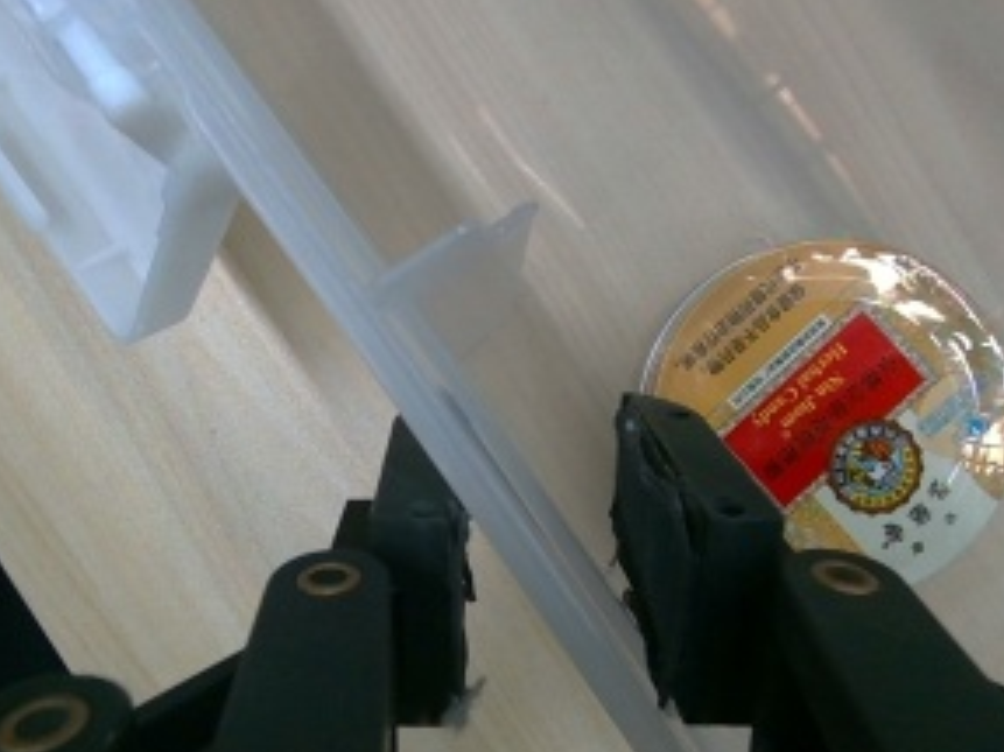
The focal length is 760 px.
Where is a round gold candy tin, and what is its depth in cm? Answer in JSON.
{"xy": [827, 351], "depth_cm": 14.3}
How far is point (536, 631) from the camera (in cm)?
17.1
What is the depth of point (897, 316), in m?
0.143
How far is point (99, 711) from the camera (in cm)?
5.6
